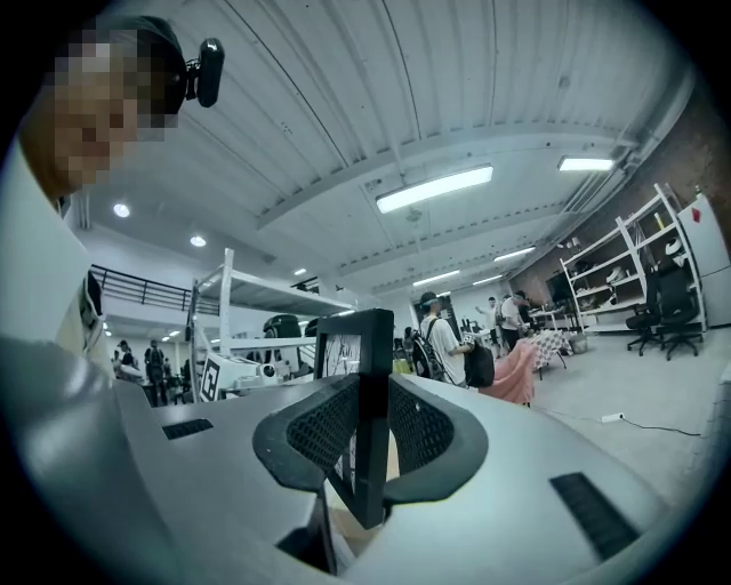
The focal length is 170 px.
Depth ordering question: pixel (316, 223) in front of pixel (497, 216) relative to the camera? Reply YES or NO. YES
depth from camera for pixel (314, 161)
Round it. 1.4 meters
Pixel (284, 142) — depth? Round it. 1.1 meters
